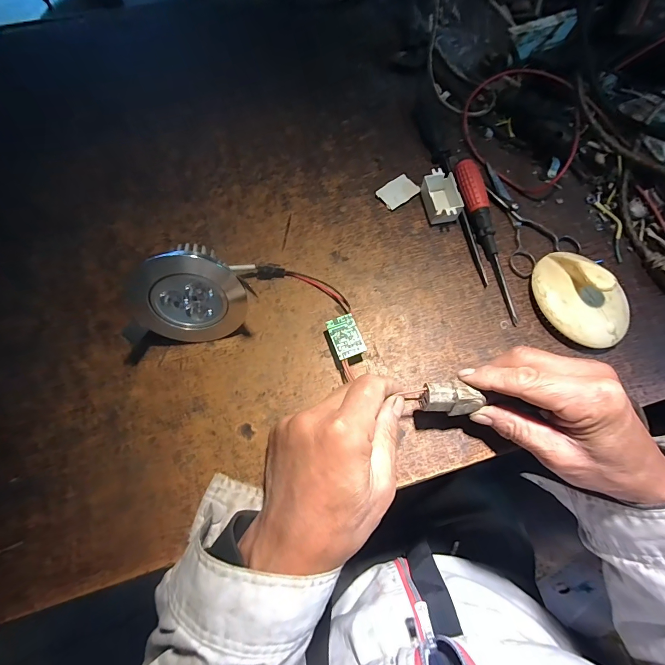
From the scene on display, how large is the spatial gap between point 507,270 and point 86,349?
1.231 feet

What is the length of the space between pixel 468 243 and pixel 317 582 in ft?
0.98

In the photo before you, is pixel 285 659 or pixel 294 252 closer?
pixel 285 659

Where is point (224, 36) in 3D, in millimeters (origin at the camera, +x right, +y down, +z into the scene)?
(-125, -345, 414)

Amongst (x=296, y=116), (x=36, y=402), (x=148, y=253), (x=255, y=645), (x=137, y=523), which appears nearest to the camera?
(x=255, y=645)

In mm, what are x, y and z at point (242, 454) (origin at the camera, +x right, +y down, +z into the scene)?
(-68, 94, 268)

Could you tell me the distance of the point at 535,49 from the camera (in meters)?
0.39

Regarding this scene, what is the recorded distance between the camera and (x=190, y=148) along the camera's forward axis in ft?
1.20

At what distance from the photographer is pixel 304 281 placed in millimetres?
315

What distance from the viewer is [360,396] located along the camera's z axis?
0.716 ft

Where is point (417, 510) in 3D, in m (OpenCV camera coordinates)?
(0.122, 0.252, 0.482)

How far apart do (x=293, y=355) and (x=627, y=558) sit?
11.69 inches

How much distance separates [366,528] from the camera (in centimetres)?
20.5

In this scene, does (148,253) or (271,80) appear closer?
(148,253)

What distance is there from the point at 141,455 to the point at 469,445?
0.832 ft

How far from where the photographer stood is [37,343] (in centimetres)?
29.4

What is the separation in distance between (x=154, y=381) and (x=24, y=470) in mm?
104

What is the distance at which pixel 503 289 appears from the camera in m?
0.31

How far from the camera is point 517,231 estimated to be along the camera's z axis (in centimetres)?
33.1

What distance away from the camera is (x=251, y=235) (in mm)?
332

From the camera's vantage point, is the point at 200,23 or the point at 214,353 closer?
the point at 214,353

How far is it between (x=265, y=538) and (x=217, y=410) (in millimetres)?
106

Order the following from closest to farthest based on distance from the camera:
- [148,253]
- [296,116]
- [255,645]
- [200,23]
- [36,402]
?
[255,645], [36,402], [148,253], [296,116], [200,23]
